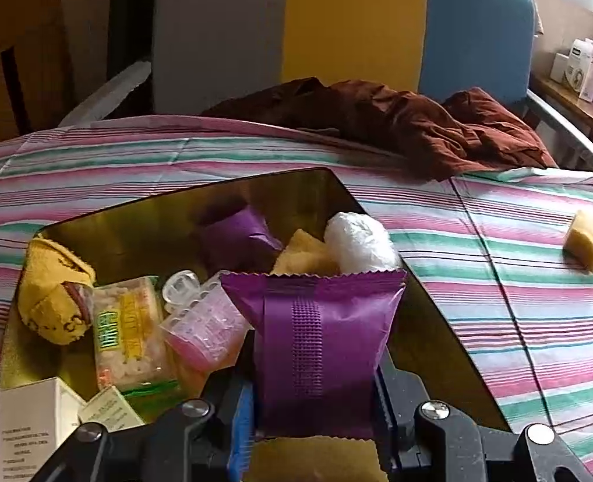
Distance of the spot at (299, 196) from the lens?
A) 0.945 m B) 0.555 m C) 0.326 m D) 1.610 m
-> C
What depth would a depth sensor at the camera report for the spot at (411, 118)?
A) 0.234 m B) 0.405 m
-> B
Who's farther from the camera here, the spot at (374, 111) or the spot at (208, 441)?
A) the spot at (374, 111) B) the spot at (208, 441)
-> A
